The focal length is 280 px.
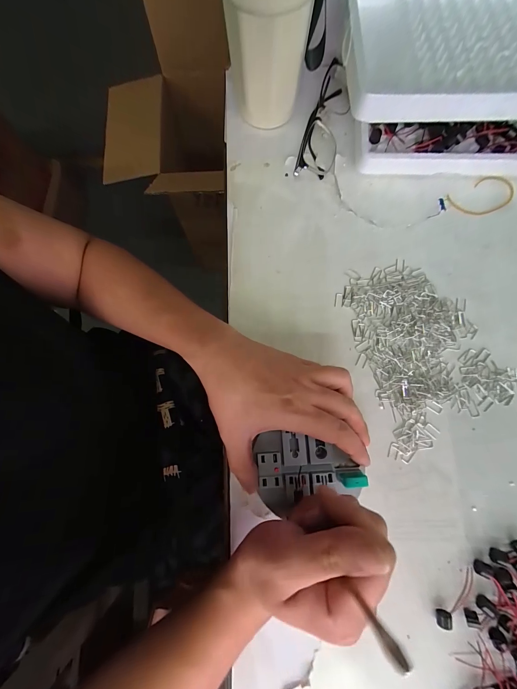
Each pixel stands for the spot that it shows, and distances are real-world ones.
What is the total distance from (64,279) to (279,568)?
298 mm

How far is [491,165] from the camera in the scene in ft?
1.038

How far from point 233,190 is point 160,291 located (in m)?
0.149

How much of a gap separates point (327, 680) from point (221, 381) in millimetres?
272

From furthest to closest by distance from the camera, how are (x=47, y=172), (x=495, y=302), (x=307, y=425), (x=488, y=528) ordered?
(x=47, y=172)
(x=495, y=302)
(x=488, y=528)
(x=307, y=425)

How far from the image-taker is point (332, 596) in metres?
0.152

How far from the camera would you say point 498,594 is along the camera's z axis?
250 millimetres

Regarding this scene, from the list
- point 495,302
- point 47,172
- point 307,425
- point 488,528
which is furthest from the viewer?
point 47,172

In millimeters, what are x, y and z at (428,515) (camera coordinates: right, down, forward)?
(159, 161, 265)

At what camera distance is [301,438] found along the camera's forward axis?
0.262 metres

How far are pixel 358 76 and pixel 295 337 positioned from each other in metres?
0.240

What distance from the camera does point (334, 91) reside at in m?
0.360

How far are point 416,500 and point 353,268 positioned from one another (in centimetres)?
24.1

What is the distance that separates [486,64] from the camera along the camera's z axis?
0.908 ft

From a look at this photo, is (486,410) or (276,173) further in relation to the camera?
(276,173)

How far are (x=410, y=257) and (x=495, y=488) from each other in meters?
0.244

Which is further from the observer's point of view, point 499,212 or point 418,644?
point 499,212

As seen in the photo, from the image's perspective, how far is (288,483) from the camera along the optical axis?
0.252 metres

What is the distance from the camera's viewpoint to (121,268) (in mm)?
298

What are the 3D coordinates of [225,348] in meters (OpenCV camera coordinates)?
(-0.027, 0.004, 0.235)

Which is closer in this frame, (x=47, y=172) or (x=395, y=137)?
(x=395, y=137)

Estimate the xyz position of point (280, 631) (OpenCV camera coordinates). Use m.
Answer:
(0.019, 0.255, 0.245)

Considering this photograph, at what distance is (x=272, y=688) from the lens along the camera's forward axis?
23.5 centimetres
